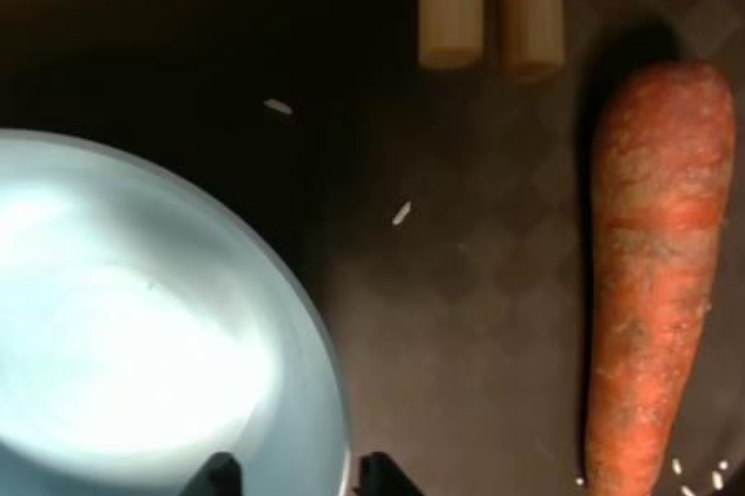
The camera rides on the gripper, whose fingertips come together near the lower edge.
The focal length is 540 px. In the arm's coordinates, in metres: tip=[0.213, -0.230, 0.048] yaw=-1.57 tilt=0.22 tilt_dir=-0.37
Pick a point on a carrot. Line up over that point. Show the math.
Carrot: pixel (665, 135)
Going straight down, the gripper lands at: (277, 380)
Offset right in the picture ~ 0.082 m
Offset up in the picture ~ 0.061 m
Picture right, in the arm's axes = (cos(yaw), sin(yaw)) = (cos(-1.57), sin(-1.57)) = (0.001, -1.000)
Picture up, in the arm's axes = (-sin(yaw), cos(yaw)) = (1.000, 0.001)
Move = offset right * picture right + offset up * picture up = 0.082 * (0.001, -1.000) + 0.061 * (1.000, 0.001) = (0.061, -0.082) m
Goal = tip + move = (0.213, -0.230) + (0.061, -0.082) = (0.274, -0.312) m
Length of the move = sqrt(0.061**2 + (-0.082)**2) = 0.102 m
Lined up before moving (within 0.02 m)? 0.102 >= 0.02, so no
